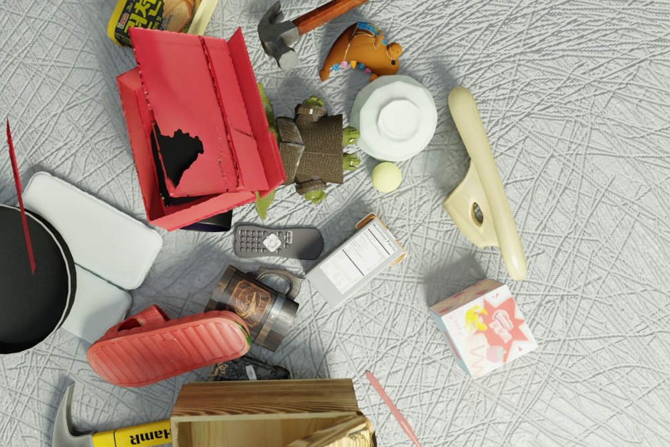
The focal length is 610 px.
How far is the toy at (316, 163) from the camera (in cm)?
80.2
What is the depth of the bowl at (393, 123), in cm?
79.3
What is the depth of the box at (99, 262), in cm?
84.3
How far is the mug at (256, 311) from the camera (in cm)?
82.0
